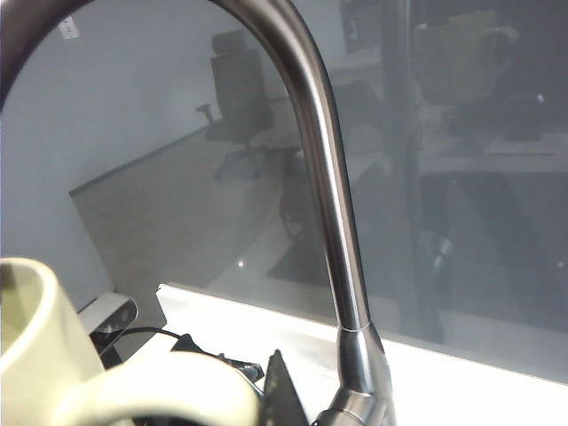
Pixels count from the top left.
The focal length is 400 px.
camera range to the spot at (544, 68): 0.233 m.
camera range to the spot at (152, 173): 0.457 m.
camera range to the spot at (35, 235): 0.625 m.
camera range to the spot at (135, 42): 0.385 m.
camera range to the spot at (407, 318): 0.372 m.
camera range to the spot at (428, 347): 0.377 m.
